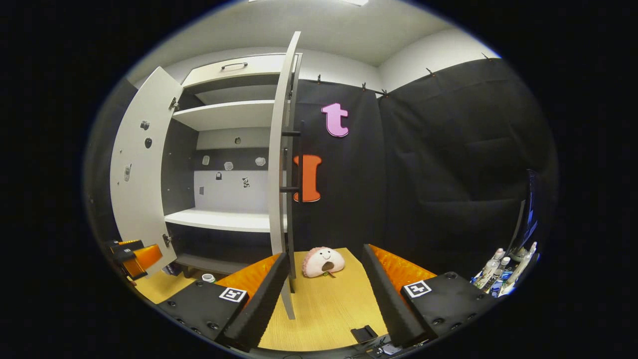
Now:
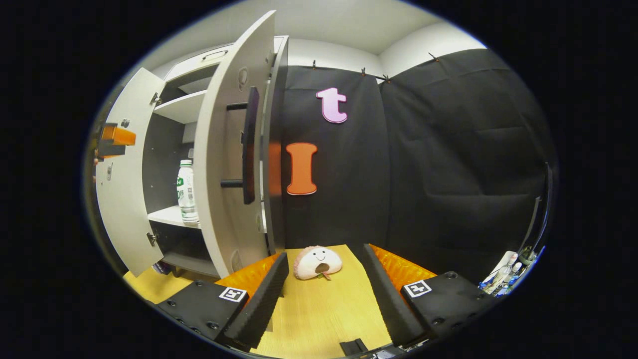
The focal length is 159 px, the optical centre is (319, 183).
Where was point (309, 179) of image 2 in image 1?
[314, 188]
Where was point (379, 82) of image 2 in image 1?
[377, 96]
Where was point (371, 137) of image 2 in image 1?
[370, 150]
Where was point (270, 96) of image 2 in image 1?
[291, 115]
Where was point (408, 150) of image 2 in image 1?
[403, 162]
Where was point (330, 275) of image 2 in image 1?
[335, 273]
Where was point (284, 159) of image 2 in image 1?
[293, 169]
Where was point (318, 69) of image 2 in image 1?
[322, 83]
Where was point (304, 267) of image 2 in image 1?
[312, 265]
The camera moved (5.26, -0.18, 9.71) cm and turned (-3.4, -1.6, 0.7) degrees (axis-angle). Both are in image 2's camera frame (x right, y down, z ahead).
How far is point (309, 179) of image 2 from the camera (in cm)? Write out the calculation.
Match in image 1: (314, 188)
Lens distortion: small
Corrected for the turn = (314, 188) rotated by (3.4, 1.6, -0.7) degrees = (318, 179)
Parallax in x = 318 - 309 = 9 px, too small to triangulate
Estimated depth ≈ 88.3 cm
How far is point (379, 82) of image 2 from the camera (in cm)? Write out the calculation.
Match in image 1: (377, 96)
Lens distortion: too large to triangulate
Estimated depth ≈ 102.7 cm
